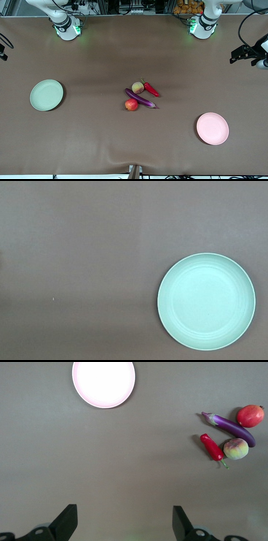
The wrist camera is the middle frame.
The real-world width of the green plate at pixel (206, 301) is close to 0.23 m.
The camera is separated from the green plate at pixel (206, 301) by 0.67 m.
